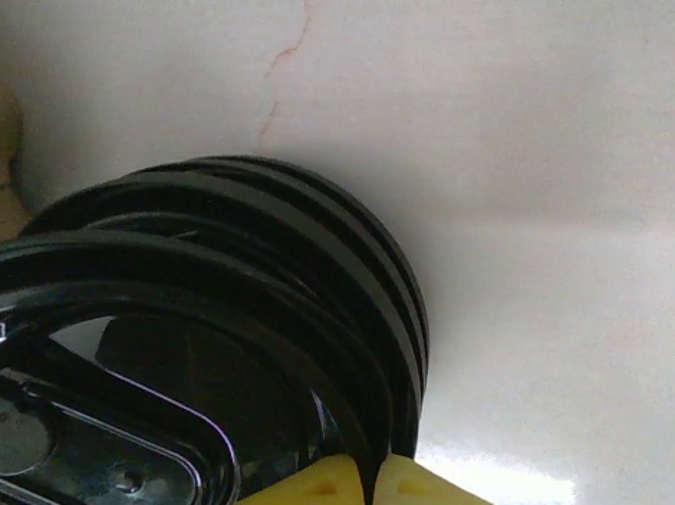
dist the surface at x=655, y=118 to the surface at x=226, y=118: 10 cm.
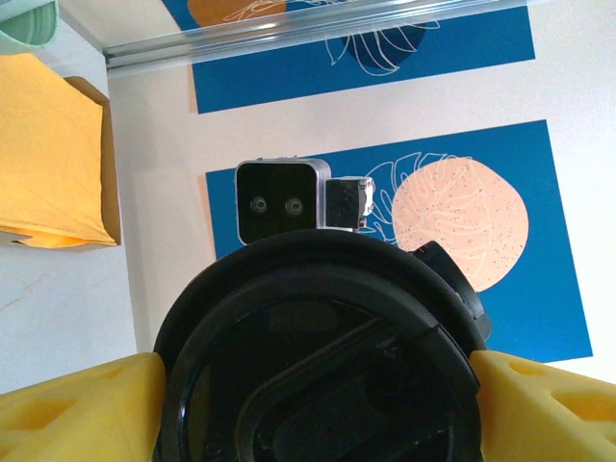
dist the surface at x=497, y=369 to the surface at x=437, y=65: 71 cm.
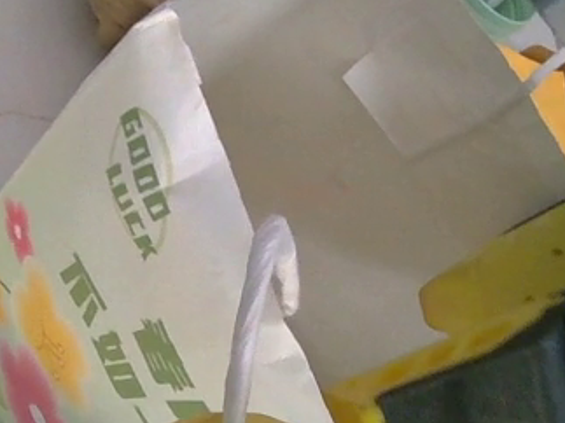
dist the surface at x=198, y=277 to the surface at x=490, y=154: 12 cm.
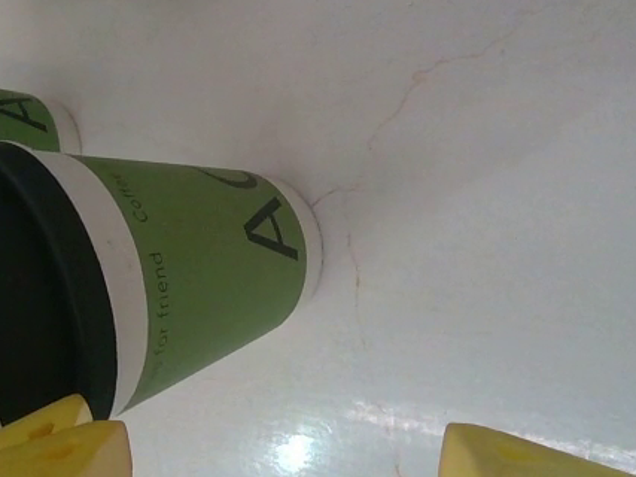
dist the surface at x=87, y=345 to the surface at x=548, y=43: 15 cm.
